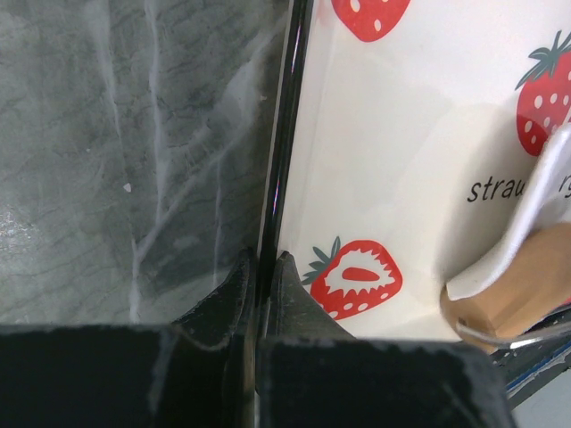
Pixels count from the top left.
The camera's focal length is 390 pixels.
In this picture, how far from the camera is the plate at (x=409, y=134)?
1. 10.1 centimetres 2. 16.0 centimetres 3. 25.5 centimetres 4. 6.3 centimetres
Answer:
2
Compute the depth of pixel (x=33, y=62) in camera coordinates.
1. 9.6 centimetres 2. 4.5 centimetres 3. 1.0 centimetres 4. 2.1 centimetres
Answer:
1
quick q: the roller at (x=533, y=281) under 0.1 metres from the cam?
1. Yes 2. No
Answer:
2
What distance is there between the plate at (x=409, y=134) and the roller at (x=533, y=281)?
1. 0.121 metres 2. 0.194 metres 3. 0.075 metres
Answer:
1
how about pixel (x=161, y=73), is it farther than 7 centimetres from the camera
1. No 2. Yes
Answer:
2
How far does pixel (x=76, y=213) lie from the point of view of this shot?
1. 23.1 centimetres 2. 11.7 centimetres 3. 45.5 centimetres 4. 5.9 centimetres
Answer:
2
